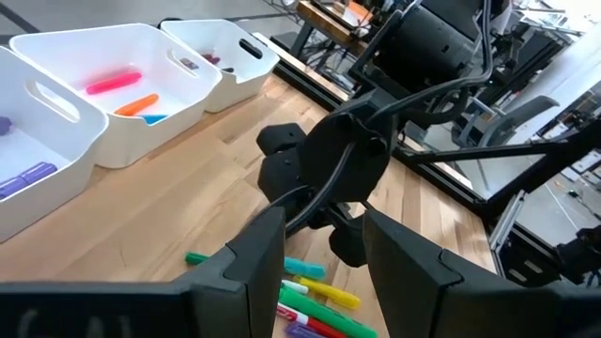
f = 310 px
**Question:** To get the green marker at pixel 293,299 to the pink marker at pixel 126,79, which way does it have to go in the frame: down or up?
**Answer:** up

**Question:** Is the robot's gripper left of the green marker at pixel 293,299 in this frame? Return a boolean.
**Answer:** false

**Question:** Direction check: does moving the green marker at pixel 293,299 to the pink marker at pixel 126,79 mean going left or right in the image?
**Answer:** left

